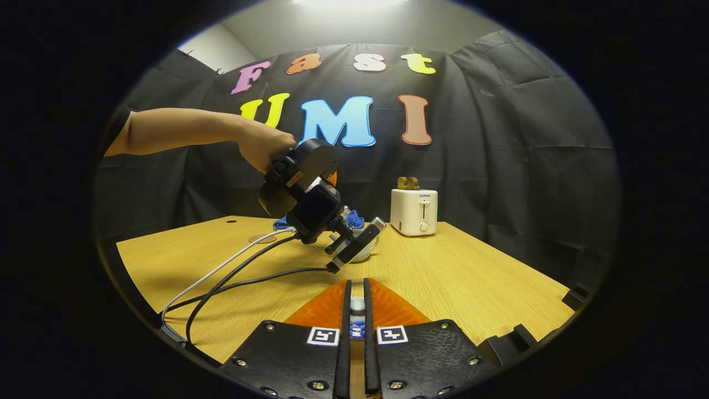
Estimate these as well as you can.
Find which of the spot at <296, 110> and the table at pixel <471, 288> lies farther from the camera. spot at <296, 110>
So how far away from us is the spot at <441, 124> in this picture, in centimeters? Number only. 72.1
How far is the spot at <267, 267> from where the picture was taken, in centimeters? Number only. 32.1
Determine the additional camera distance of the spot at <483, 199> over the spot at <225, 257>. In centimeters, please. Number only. 31.1
